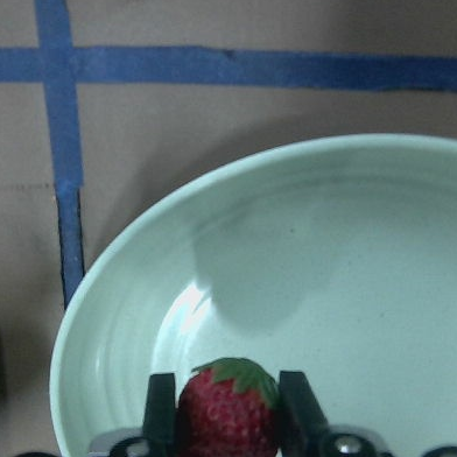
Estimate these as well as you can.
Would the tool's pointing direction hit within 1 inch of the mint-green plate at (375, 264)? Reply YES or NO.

NO

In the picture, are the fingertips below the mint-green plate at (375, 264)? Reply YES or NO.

YES

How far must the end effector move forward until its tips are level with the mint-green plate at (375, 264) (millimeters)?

~22 millimeters

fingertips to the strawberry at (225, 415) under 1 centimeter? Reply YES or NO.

NO

